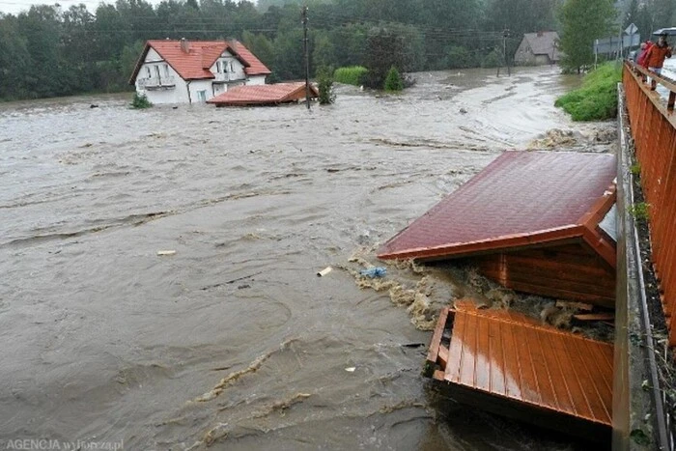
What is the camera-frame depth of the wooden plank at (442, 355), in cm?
414.3
